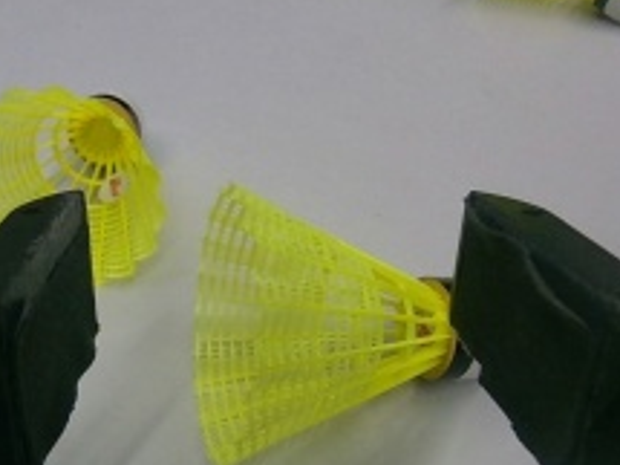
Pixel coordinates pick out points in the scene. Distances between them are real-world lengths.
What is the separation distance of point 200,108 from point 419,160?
9.5 centimetres

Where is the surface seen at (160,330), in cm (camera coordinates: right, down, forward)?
(-4.5, 2.9, 18.3)

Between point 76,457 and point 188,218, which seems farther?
point 188,218

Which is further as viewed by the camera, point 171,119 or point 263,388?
point 171,119

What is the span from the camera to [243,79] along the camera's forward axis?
28.6 centimetres

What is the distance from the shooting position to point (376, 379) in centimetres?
14.9

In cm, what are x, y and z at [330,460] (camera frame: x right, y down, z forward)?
(0.5, 5.7, 15.5)

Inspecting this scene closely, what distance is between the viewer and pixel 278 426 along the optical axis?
152mm

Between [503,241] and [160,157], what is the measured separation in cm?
17.7

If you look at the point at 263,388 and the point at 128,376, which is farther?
the point at 128,376

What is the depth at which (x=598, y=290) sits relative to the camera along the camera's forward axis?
79 millimetres

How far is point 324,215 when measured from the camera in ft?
0.724

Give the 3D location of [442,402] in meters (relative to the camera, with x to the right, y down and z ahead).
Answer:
(0.034, 0.045, 0.169)

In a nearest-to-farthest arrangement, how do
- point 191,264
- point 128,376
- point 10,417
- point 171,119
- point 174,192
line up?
point 10,417
point 128,376
point 191,264
point 174,192
point 171,119

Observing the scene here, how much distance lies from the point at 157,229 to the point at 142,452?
0.082m

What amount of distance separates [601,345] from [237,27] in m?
0.283

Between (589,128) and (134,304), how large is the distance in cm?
18.8

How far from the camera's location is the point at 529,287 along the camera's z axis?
8.8 centimetres

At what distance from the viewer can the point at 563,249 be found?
9.0 centimetres

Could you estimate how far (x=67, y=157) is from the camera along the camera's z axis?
203 millimetres

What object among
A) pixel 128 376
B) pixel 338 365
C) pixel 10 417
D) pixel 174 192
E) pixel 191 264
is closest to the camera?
pixel 10 417

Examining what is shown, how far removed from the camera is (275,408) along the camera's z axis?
149 millimetres
